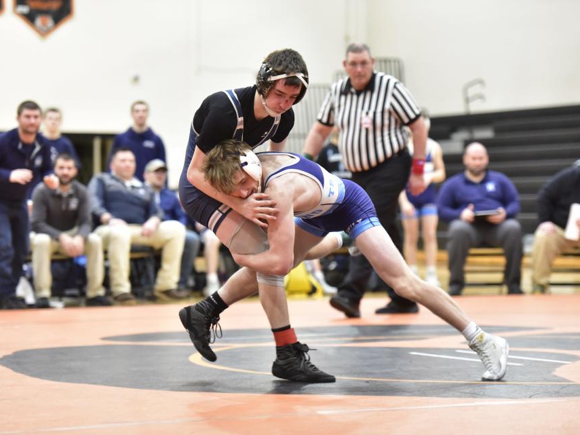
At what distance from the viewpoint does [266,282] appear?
19.1 feet

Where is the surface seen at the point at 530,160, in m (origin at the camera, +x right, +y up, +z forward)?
(3.43, 0.81, 23.27)

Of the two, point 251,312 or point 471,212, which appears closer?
point 251,312

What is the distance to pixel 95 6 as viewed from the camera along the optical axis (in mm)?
23291

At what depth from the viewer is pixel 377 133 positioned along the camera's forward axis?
373 inches

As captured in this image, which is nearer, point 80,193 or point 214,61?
point 80,193

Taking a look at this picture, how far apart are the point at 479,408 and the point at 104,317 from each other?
6011mm

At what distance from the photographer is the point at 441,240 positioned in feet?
74.7

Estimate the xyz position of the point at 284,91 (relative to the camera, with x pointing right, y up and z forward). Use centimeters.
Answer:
(-2, 41, 536)

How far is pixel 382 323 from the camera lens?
921 centimetres

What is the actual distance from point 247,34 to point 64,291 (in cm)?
1240

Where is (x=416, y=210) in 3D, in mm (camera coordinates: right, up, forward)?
(1179, 70, 15268)

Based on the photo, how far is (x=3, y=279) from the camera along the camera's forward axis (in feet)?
38.1

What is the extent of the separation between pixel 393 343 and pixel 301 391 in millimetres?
2320

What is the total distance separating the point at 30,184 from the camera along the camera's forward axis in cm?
1339

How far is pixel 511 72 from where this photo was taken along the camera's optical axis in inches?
1035

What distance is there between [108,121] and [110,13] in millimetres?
1559

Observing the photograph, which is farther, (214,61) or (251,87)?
(214,61)

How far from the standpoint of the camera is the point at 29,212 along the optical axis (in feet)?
43.1

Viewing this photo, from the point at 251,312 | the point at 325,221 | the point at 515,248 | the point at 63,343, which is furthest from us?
the point at 515,248

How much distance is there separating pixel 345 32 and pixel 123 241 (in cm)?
1519

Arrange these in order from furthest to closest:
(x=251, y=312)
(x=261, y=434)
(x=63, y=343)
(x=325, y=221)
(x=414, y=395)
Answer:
(x=251, y=312) → (x=63, y=343) → (x=325, y=221) → (x=414, y=395) → (x=261, y=434)

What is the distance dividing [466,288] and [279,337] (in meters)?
9.54
